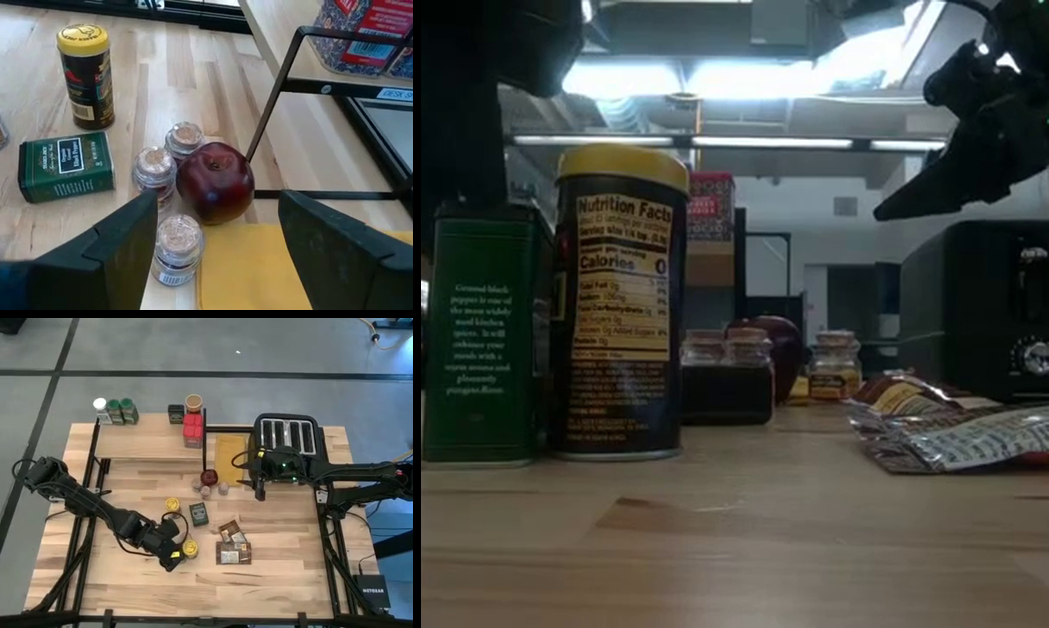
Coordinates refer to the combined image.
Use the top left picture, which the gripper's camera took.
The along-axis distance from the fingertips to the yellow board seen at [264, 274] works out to 10.0 centimeters.
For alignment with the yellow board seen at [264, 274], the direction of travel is right.
